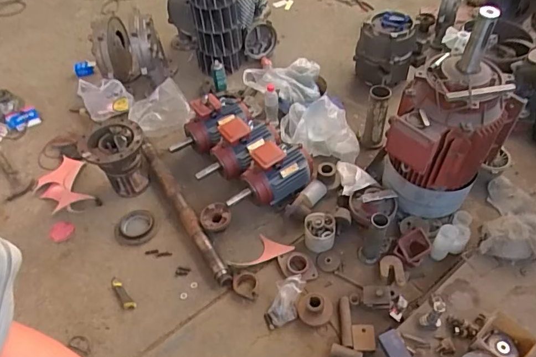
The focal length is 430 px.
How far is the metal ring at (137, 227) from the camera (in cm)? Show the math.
Edges: (115, 227), (155, 227)
True size ≈ 15.8 cm
Size in pixels = 155 − 115 = 40 px
Depth = focal length × true size / size in pixels = 430 × 15.8 / 40 = 169.8 cm
